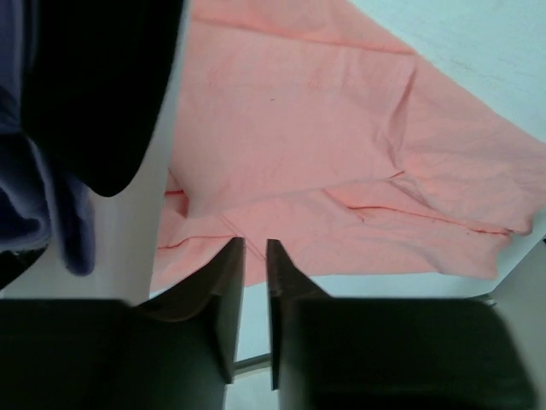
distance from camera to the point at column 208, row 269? 10.4 cm
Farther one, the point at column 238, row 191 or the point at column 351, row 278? the point at column 351, row 278
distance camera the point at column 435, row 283 55.0 cm
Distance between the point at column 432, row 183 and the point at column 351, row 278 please 14.5 cm
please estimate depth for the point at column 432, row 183 36.0 cm
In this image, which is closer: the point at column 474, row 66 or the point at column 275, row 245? the point at column 275, row 245
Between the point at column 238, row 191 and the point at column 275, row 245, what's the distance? 12.1 cm
